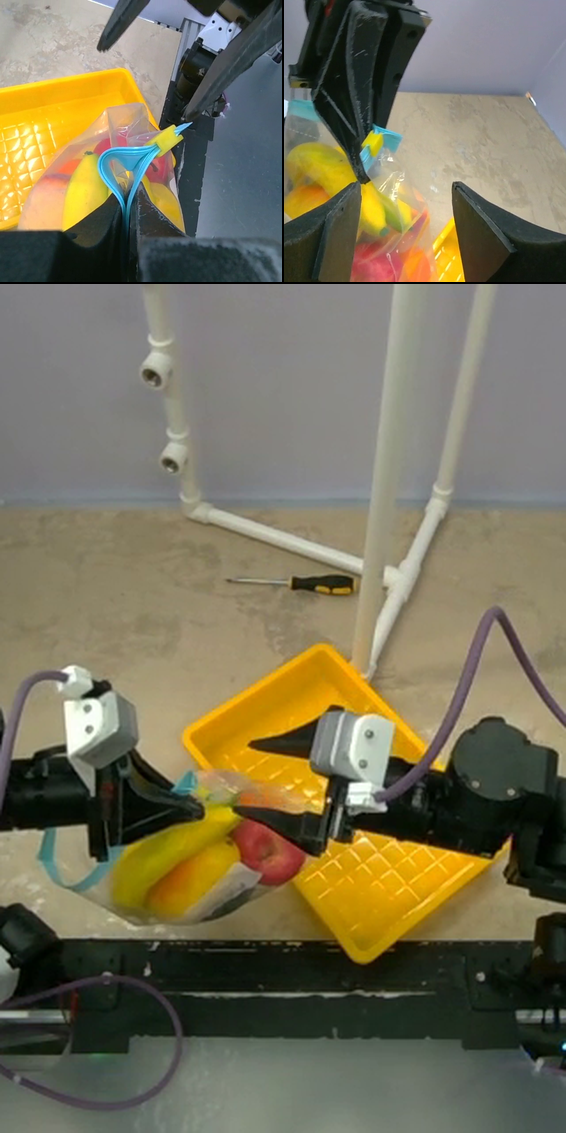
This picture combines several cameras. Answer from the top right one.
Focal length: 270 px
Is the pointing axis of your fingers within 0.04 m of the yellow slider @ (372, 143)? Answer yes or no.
Yes.
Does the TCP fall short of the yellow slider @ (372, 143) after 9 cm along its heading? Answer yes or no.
No.
